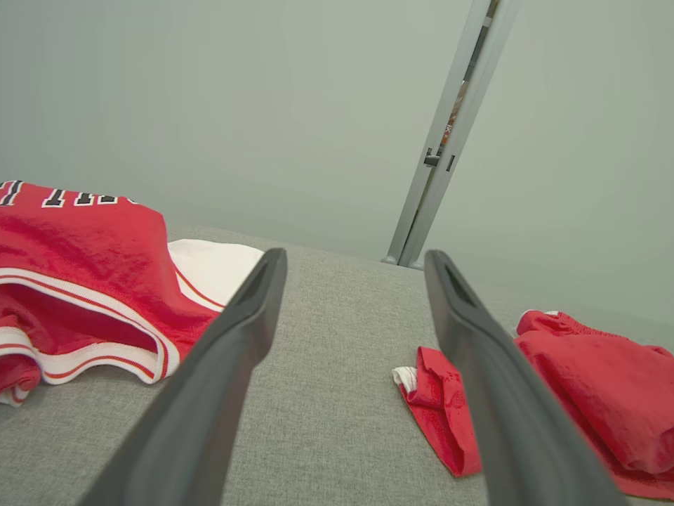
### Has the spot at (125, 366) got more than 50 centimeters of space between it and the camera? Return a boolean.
False

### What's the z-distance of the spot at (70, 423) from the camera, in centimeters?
20.3 centimeters.

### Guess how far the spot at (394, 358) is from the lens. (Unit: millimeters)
309 millimeters.

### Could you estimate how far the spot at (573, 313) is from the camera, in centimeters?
49.6 centimeters.

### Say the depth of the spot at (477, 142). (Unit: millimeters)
690 millimeters.

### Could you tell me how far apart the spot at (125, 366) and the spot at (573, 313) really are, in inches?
22.0 inches.

